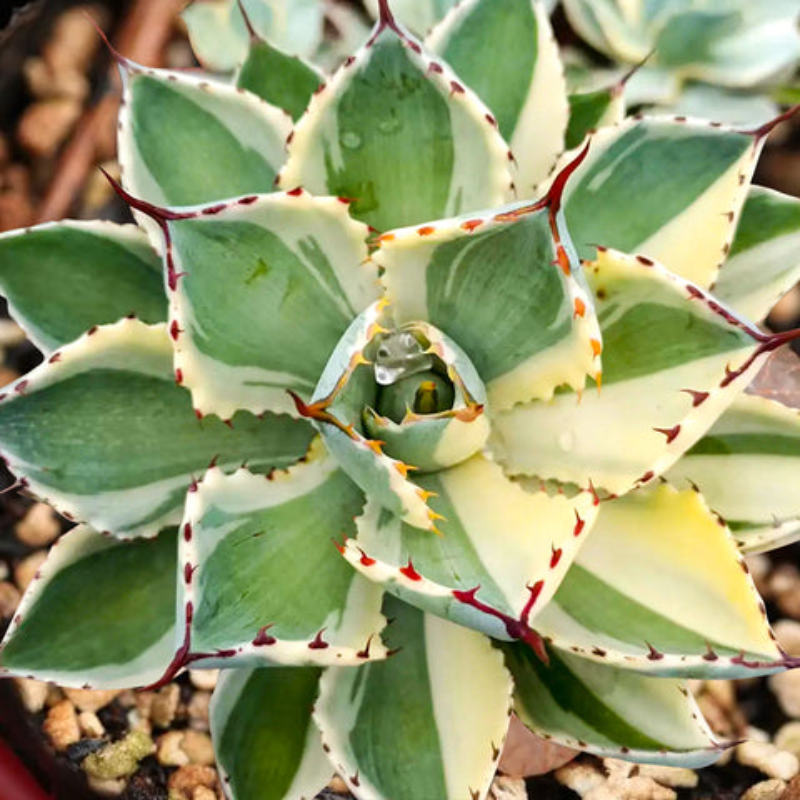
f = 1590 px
[request] For a two-finger grasp, how wide is the brown pebble at (47, 125)? Answer in centimetres.
[reply] 1.0 centimeters
[request] The variegated leaf at (639, 382): how wide?
(A) 1.0 centimeters
(B) 1.5 centimeters
(C) 2.2 centimeters
(D) 3.3 centimeters
[reply] D
[request] Between the brown pebble at (47, 125) and the small stone at (119, 757), what's closest to the camera?
(A) the brown pebble
(B) the small stone
[reply] B
[request] Can you tell how far the variegated leaf at (639, 382) is from the camera?
(A) 102.8 centimeters
(B) 21.3 centimeters
(C) 46.8 centimeters
(D) 9.7 centimeters
[reply] B
[request] Now find how far the variegated leaf at (639, 382) is from the brown pebble at (47, 125).
(A) 16.0 centimeters
(B) 8.4 centimeters
[reply] A
[request] Quick question, how long is the brown pebble at (47, 125)? Answer in centimetres.
[reply] 1.4 centimeters
